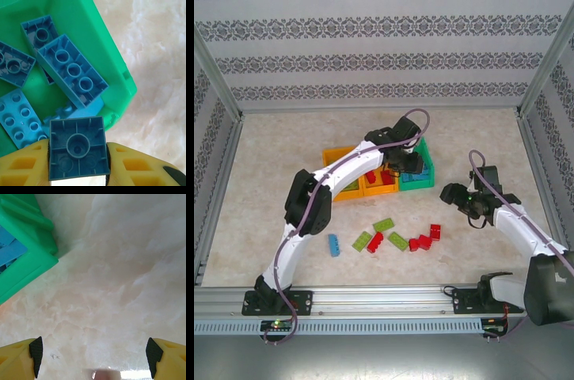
Q: I'd like the distance from the camera to pixel [15, 51].
[A] 70 mm [B] 36 mm [C] 136 mm
A: [C]
Q: How far does the blue square brick at [77, 143] lie from the point of view of this shot?
[A] 54 mm [B] 22 mm [C] 83 mm [D] 35 mm
A: [C]
Q: Which of these is closer to the viewer: the green bin at [112, 57] or the lighter blue plate at [19, 116]?
[A] the lighter blue plate [B] the green bin
A: [B]
Q: Could you check which is nearer to the camera, pixel [28, 7] or pixel [158, 164]?
[A] pixel [158, 164] [B] pixel [28, 7]
A: [A]
